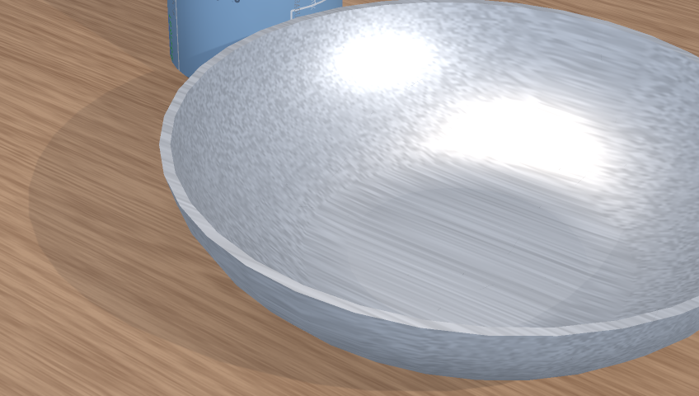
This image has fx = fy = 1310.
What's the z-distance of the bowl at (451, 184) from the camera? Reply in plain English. The estimated depth of the bowl at (451, 184) from the camera is 16.4 in.
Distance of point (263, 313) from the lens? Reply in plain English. The distance from the camera to point (263, 313) is 14.4 in.
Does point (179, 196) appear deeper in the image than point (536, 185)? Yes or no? No
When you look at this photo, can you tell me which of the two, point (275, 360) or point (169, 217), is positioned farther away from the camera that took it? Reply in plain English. Ranking point (275, 360) and point (169, 217) by depth, the farther comes out as point (169, 217).
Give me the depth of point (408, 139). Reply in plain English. Point (408, 139) has a depth from the camera of 16.8 in.
